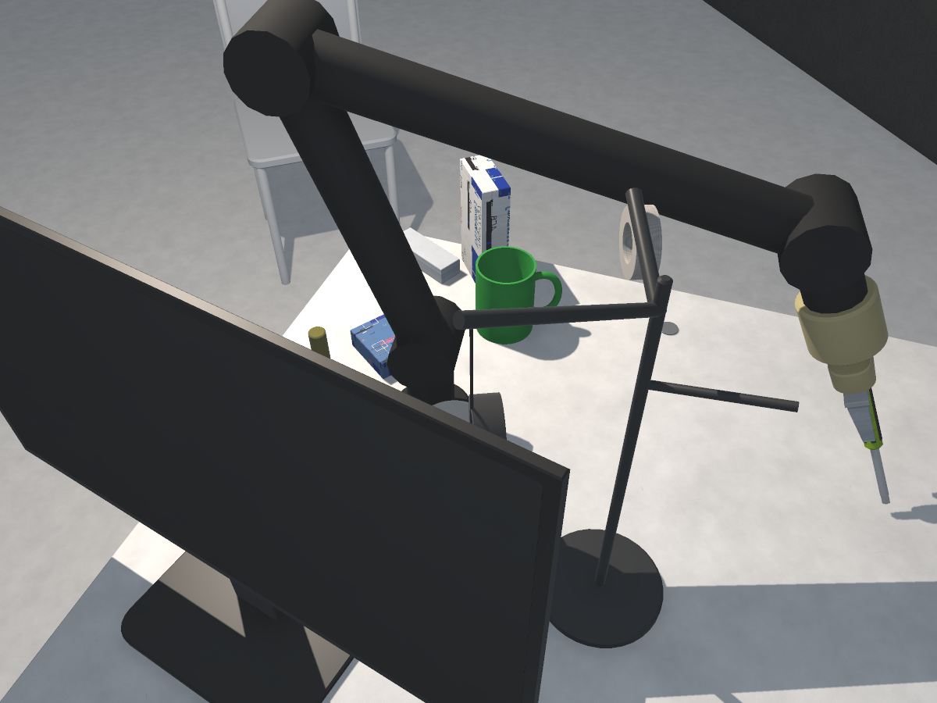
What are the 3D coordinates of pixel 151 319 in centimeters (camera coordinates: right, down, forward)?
(-19.0, -1.9, 47.2)

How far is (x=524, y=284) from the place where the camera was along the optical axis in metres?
0.992

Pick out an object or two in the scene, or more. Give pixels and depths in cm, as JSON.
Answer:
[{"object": "block", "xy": [432, 257], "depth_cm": 114.8}, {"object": "mug", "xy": [509, 294], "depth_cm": 99.4}]

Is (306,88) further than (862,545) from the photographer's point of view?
No

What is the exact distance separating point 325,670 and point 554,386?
442 mm

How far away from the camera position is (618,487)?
670 millimetres

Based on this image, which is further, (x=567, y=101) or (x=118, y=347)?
(x=567, y=101)

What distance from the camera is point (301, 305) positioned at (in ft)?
8.123

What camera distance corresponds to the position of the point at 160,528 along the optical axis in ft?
2.454

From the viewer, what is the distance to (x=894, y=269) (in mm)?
2581

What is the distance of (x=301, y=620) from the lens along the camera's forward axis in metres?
0.692

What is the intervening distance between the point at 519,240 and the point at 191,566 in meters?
2.045

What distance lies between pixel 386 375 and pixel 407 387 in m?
0.160

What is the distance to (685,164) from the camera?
655 millimetres

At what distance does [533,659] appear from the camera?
19.03 inches

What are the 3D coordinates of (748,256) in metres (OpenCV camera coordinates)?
(0.939, -0.318, 2.635)

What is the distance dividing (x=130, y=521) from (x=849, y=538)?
164.9 cm

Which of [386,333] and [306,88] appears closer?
[306,88]
